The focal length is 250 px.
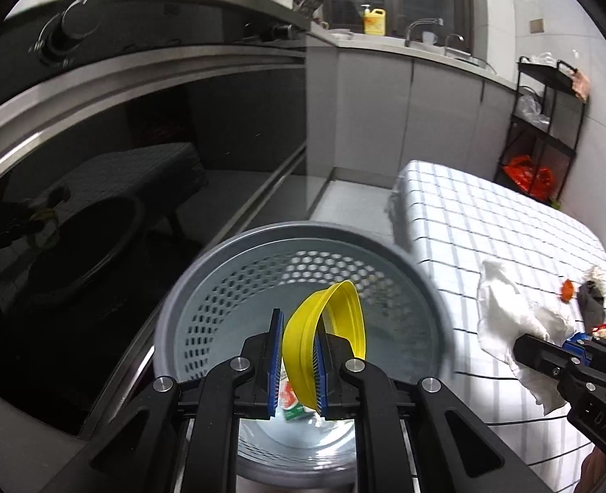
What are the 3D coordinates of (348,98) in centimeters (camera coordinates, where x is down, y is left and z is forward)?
(-72.4, -22.7, 105.4)

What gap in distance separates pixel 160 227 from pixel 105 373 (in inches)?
7.76

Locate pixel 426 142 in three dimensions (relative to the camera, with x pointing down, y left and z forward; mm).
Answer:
(-518, -615, 1060)

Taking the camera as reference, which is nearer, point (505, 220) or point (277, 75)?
point (505, 220)

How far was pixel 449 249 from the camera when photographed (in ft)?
0.965

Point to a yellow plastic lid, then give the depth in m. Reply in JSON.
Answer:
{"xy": [333, 326], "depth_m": 0.157}

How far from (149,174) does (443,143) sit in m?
1.254

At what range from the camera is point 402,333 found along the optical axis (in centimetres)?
25.2

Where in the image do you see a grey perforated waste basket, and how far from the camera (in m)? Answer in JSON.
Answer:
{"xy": [224, 274], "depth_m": 0.272}

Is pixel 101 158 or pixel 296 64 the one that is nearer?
pixel 101 158

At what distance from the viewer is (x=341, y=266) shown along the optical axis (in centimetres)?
30.9

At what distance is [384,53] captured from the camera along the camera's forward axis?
0.844m

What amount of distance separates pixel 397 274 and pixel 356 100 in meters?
1.096

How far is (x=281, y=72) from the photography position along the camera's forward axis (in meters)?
0.471

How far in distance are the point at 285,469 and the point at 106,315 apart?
0.234m

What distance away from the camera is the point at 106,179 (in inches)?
7.17

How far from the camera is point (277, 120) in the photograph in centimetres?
52.3

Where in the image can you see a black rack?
(541, 136)

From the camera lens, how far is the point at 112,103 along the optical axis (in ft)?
0.506

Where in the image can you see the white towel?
(508, 311)

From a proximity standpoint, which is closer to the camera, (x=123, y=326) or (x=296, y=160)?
(x=123, y=326)
